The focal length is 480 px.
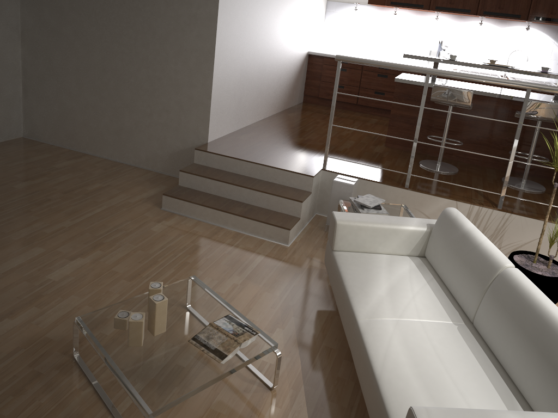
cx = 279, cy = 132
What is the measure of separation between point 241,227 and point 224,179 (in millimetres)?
505

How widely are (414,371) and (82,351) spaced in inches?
65.6

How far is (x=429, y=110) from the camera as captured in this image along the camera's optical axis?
5.20 meters

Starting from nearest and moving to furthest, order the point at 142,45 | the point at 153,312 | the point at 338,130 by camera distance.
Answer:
the point at 153,312 < the point at 142,45 < the point at 338,130

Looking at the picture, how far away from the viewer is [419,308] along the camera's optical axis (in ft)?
8.20

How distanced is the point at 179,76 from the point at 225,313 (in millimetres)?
2806

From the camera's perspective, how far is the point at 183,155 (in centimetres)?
494

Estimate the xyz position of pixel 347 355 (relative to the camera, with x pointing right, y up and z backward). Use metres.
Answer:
(0.39, -1.25, -2.68)

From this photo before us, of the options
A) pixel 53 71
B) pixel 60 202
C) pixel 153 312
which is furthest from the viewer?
pixel 53 71

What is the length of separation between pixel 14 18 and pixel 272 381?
4.82 m

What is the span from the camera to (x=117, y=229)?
3.79m

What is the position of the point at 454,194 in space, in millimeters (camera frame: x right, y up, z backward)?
(1521, -533, -4143)

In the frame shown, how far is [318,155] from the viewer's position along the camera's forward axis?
4.79 m

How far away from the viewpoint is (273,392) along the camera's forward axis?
236 cm

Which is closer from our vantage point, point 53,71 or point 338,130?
point 53,71

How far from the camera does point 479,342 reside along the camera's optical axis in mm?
2291

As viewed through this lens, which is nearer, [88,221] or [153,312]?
[153,312]

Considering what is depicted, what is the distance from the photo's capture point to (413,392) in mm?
1935

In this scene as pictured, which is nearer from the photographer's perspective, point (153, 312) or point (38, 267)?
point (153, 312)

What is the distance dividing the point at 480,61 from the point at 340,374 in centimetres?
572

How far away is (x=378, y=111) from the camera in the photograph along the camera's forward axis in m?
7.12

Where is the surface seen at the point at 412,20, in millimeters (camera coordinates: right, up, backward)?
(2037, 1713, -7266)

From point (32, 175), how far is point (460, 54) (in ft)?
19.3
